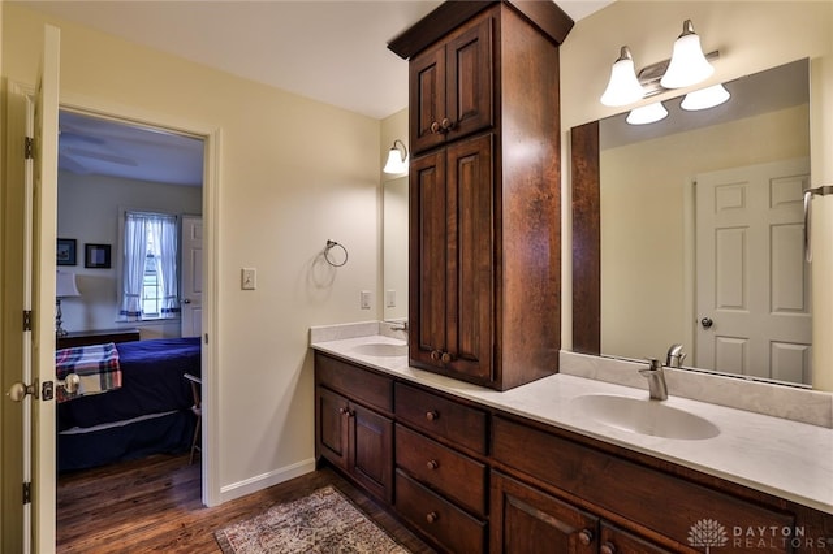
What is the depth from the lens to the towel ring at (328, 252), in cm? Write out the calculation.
Edge pixels: (335, 241), (335, 267)
True span across the line of sight ≈ 17.7 cm
Span in pixels = 267 − 241 = 26 px
Focal length ≈ 400 px
Depth = focal length × true span ÷ span in pixels = 400 × 17.7 ÷ 26 = 272.3 cm
